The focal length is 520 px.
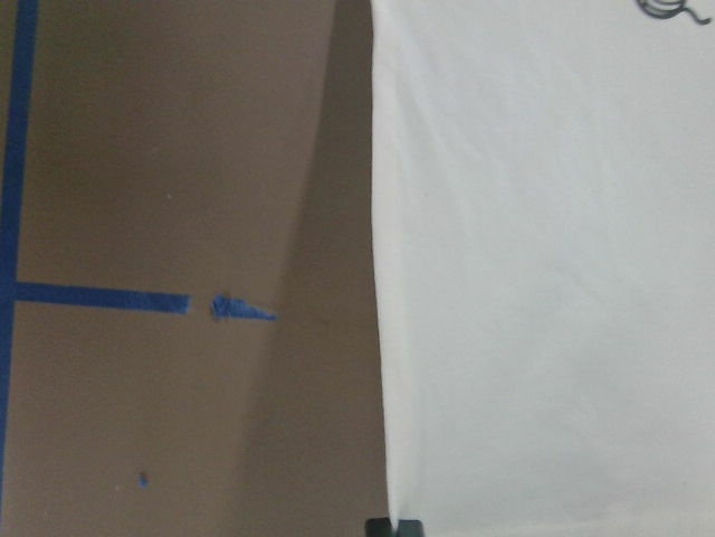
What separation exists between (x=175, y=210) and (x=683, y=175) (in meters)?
0.273

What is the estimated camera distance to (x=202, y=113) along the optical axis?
268 mm

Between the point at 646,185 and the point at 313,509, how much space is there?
254mm

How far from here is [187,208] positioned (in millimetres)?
270

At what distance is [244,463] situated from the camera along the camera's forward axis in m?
0.282

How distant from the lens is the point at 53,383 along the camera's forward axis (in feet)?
0.890

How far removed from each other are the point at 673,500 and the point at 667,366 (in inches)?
2.94

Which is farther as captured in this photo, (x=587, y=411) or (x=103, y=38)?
(x=587, y=411)

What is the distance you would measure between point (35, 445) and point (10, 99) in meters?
0.179

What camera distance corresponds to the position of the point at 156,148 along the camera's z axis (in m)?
0.267

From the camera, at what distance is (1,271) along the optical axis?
0.265 metres

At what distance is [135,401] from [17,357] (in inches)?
2.53

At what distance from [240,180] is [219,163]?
0.014 meters

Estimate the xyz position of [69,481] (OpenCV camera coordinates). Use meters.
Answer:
(-0.153, 0.112, 0.275)

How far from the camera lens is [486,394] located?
0.273 meters

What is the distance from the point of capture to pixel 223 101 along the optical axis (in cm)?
26.8

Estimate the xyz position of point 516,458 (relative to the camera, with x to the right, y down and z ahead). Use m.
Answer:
(0.084, 0.099, 0.276)

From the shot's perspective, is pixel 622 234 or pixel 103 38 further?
pixel 622 234

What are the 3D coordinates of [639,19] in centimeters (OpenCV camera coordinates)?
(15.1, -13.5, 27.7)

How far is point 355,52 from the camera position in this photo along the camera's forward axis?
0.889ft
